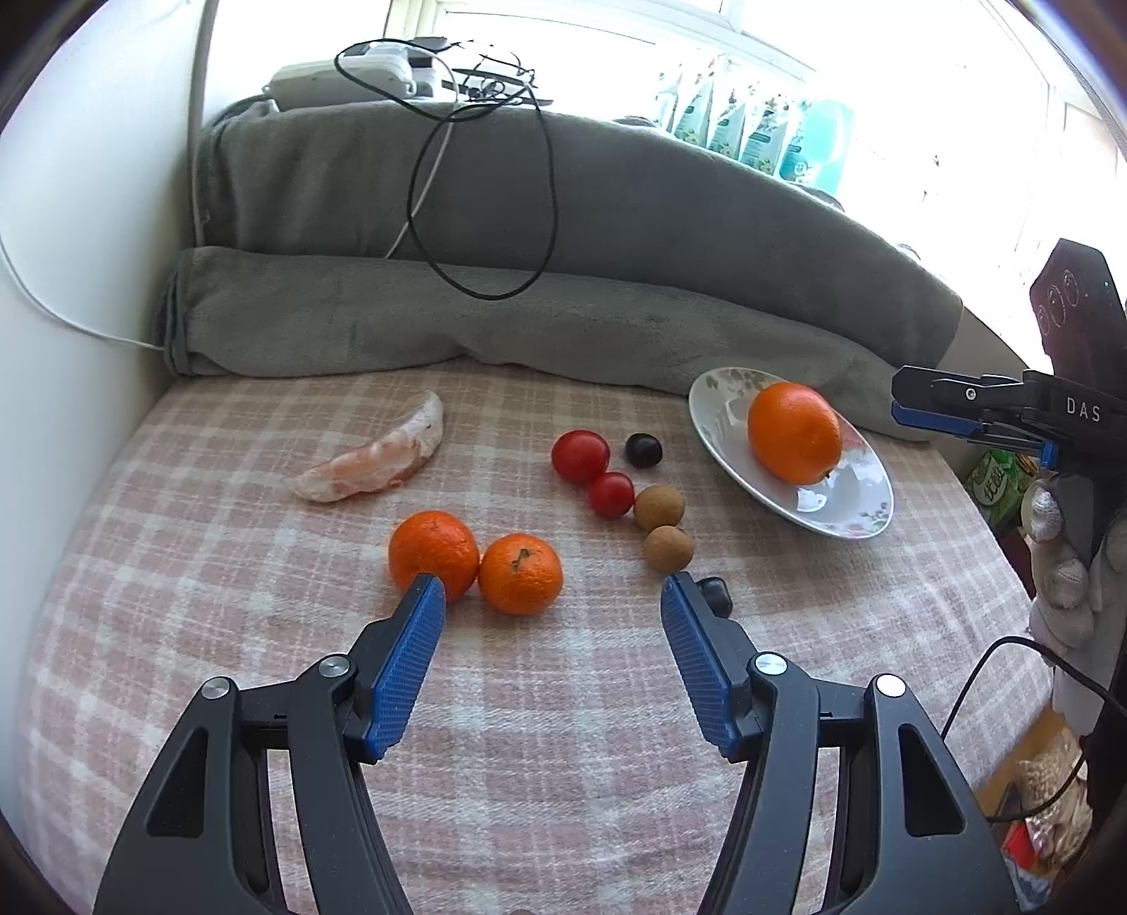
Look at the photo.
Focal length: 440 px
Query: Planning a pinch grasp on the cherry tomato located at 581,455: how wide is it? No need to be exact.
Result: About 32 millimeters.
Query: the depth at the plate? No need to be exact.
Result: I'd say 267 millimeters.
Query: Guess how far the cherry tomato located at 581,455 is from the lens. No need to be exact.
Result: The cherry tomato located at 581,455 sits about 242 millimeters away.
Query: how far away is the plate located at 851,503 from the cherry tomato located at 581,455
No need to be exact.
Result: Best guess: 209 millimeters.
